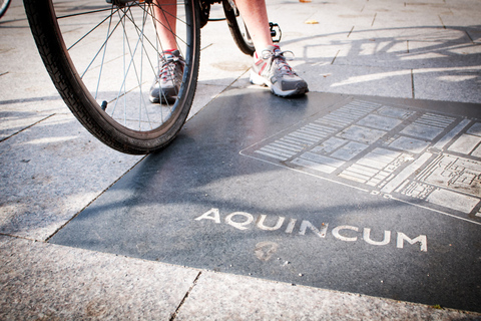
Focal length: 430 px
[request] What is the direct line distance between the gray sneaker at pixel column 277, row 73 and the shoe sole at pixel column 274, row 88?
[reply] 0.05 m
